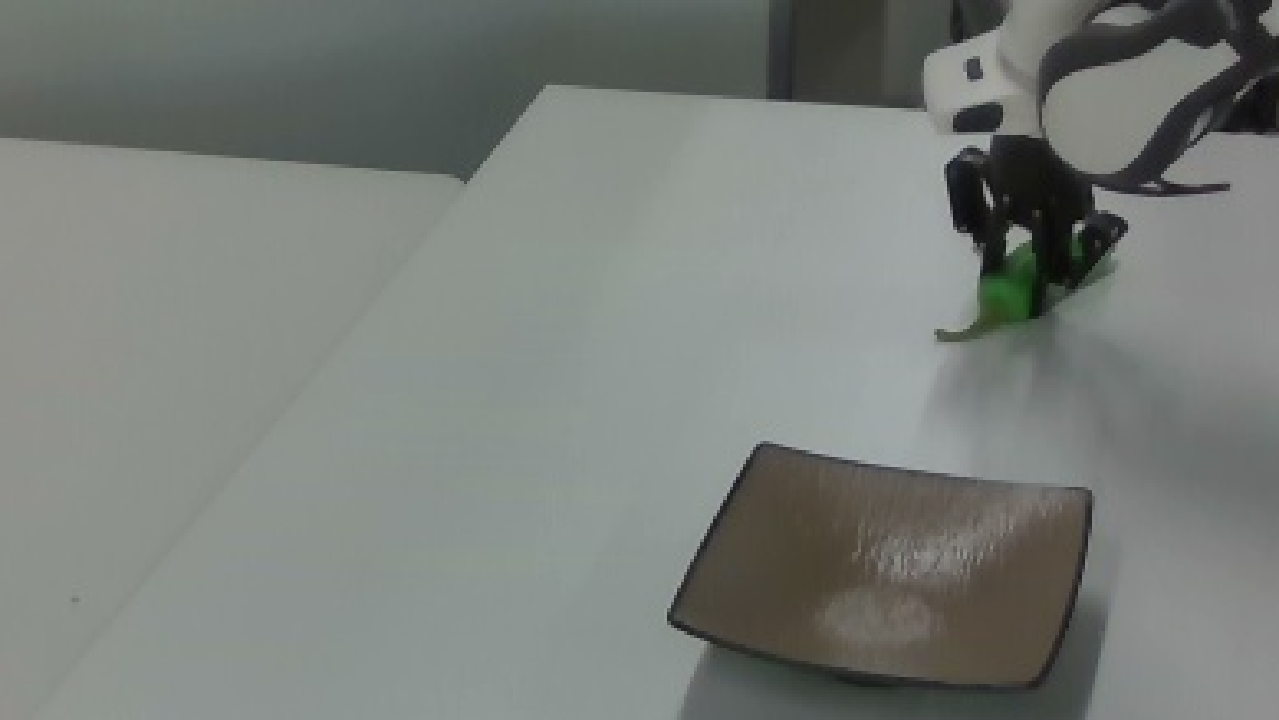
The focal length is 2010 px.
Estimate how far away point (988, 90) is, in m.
1.333
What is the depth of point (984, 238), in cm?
148.8
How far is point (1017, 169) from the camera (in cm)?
138.5
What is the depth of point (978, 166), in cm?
145.6
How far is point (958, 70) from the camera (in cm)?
135.3
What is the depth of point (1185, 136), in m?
1.177
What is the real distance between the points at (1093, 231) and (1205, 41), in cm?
30.0
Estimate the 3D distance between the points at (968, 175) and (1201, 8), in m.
0.354
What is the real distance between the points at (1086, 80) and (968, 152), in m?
0.282
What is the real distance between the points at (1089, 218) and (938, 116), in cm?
15.0
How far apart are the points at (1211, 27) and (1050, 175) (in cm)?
26.2
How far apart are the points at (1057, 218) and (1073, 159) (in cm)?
21.1
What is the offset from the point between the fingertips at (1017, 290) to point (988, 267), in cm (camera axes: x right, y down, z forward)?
-2.4, -1.6, -0.8
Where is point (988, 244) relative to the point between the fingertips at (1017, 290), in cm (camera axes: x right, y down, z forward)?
-3.0, -3.0, -2.7
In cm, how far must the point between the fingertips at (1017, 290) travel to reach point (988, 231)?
6.1
